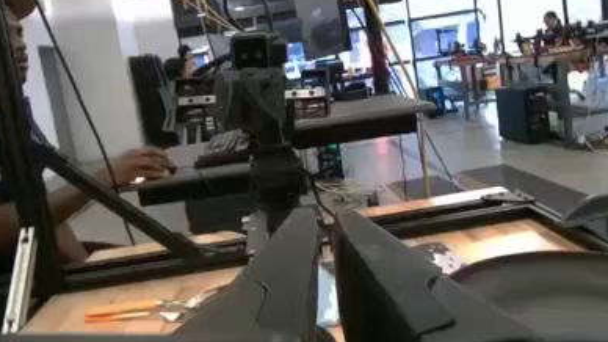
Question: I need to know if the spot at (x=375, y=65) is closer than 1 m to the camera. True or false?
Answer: false

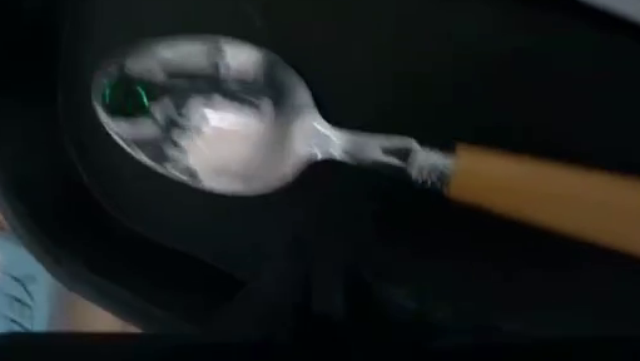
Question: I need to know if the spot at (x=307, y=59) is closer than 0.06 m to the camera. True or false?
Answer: false

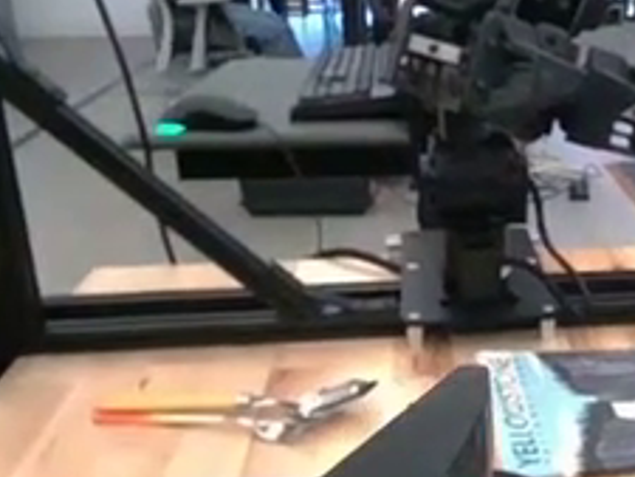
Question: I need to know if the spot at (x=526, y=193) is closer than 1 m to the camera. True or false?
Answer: true

